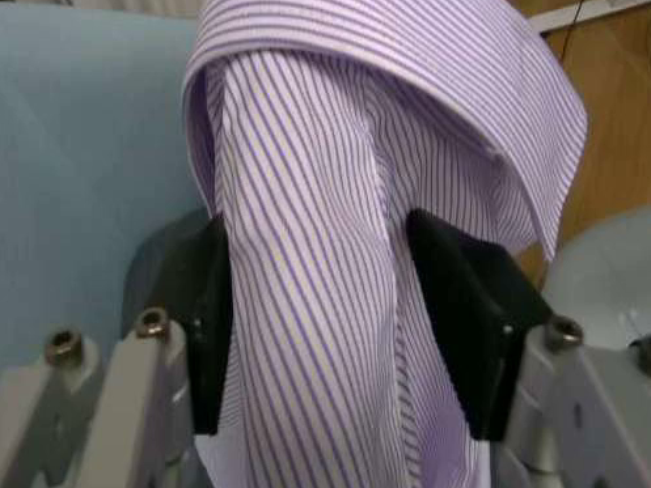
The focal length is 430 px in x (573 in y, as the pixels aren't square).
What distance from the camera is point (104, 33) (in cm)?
55.0

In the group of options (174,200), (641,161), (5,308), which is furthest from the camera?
(641,161)

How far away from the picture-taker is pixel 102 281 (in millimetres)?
633

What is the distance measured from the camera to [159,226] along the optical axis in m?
0.704

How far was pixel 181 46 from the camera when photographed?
576 mm

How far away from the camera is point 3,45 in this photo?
504 millimetres

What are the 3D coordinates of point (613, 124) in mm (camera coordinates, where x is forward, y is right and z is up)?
(1276, 817, 255)

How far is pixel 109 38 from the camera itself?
21.70 inches

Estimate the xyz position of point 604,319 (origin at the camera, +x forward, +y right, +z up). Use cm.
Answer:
(79.9, 49.5, -10.2)

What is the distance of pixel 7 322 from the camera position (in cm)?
44.9

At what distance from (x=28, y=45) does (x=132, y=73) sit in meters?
0.131

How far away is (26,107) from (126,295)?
25.8 centimetres

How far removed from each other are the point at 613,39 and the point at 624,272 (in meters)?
0.838

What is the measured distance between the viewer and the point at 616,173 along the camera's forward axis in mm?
1215

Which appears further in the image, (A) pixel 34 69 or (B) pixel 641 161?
(B) pixel 641 161

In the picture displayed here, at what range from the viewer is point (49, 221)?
1.767 ft

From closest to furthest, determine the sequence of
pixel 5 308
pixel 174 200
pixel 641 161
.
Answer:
1. pixel 5 308
2. pixel 174 200
3. pixel 641 161

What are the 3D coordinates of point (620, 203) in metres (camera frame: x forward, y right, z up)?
(1.177, 0.769, 0.080)

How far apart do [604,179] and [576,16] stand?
47.0cm

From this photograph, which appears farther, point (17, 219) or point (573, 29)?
point (573, 29)

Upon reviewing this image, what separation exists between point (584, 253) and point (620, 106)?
0.622 meters

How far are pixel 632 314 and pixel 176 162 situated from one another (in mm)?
817

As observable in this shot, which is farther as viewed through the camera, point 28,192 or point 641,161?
point 641,161
